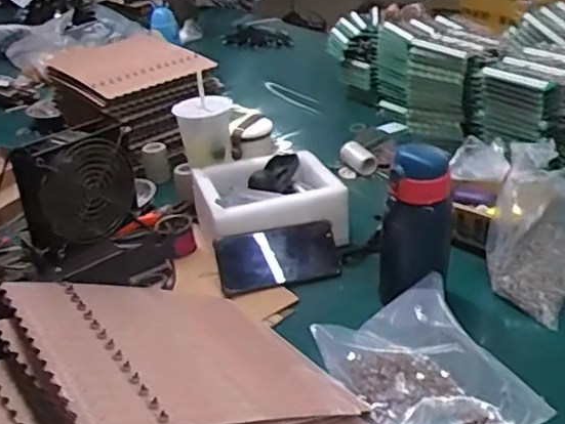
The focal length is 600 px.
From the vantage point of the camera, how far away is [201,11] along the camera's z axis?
90.16 inches

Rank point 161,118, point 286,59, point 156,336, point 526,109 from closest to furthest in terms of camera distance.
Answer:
point 156,336 → point 526,109 → point 161,118 → point 286,59

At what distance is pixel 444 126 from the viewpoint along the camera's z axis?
1.033m

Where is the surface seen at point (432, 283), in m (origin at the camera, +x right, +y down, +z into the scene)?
(0.173, 0.082, 0.700)

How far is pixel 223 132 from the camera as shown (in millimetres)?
949

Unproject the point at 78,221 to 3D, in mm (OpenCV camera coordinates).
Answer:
(-219, 10, 640)

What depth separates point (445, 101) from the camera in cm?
102.5

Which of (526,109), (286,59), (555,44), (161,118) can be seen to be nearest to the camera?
(526,109)

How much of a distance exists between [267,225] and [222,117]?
0.224 meters

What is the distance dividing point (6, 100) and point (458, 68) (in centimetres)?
104.2

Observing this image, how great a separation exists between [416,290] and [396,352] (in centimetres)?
7.6

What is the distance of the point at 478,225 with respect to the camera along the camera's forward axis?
828 mm

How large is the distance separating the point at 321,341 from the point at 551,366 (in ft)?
1.406

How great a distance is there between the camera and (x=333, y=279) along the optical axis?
824 mm

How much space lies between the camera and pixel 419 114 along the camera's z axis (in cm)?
105.8

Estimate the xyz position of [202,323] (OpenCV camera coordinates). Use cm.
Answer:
(-9.6, 13.4, 72.0)

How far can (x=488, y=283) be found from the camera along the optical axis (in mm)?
785

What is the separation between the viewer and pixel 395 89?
1282 mm

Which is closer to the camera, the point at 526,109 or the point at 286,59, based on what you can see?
the point at 526,109

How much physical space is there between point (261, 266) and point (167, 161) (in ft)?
1.406

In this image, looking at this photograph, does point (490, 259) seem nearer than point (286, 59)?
Yes

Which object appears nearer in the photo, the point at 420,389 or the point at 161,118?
the point at 420,389
